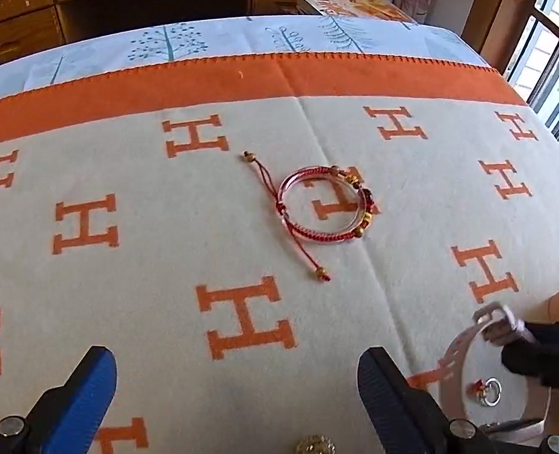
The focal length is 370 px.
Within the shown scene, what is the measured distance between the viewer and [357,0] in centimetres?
73.4

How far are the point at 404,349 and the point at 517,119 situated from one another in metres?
0.330

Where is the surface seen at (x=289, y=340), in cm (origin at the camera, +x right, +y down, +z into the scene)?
(0.6, 6.1, 19.3)

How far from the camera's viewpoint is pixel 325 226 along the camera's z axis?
23.8 cm

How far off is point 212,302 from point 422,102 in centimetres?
28.1

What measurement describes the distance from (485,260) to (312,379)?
6.11 inches

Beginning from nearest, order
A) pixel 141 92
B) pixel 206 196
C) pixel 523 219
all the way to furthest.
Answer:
pixel 206 196 → pixel 523 219 → pixel 141 92

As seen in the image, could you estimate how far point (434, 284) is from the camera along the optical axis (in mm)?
223

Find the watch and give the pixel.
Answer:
(458, 359)

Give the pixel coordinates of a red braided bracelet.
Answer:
(322, 207)

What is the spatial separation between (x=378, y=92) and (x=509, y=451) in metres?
0.327

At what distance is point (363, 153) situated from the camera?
282 mm

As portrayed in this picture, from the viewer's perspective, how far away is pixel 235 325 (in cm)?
19.5

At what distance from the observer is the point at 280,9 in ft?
2.830

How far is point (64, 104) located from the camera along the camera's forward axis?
28.6 cm

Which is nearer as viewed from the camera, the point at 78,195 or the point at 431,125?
the point at 78,195

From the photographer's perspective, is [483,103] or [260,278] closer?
[260,278]

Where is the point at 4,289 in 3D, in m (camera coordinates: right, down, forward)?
(-0.174, 0.037, 0.185)

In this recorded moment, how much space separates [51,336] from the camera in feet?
0.575
